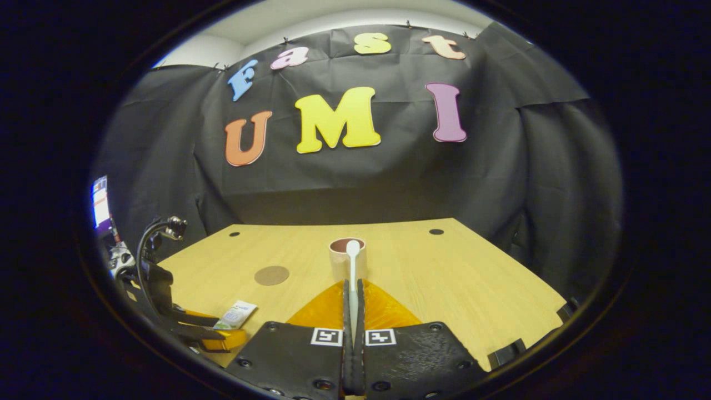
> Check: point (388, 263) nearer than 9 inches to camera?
No.
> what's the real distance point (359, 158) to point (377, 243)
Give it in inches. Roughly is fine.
15
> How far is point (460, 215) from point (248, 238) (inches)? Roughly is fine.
36
